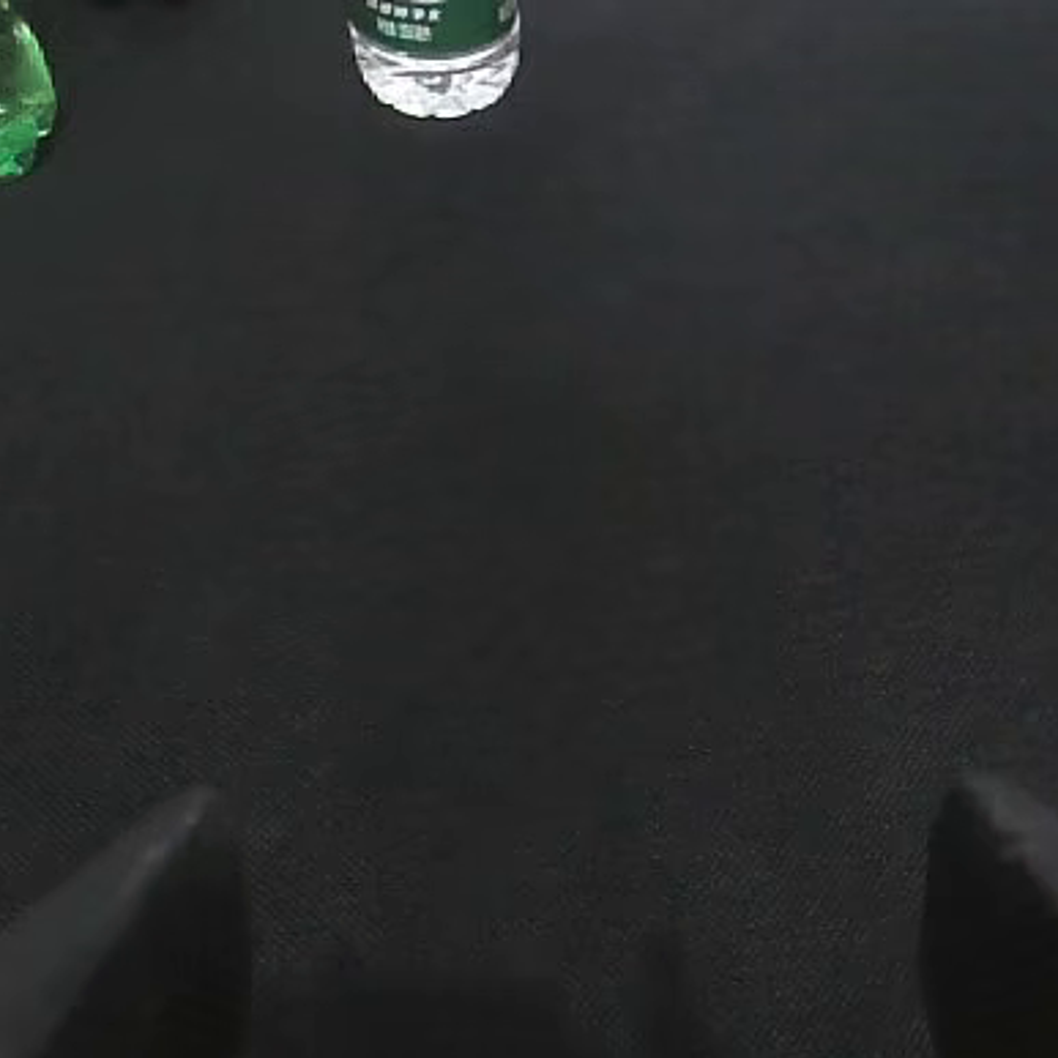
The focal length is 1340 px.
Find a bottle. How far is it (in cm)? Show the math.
Position in the image: (433, 56)
Endpoints: (356, 58), (518, 58)
Span in the image = 518 - 356 = 162 px
Real span: about 5.2 cm
Distance from the camera = focal length * real span / span in the image = 1340 * 5.2 / 162 = 43.0 cm
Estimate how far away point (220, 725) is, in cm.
29.7
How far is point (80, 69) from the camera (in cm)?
44.3
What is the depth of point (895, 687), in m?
0.308
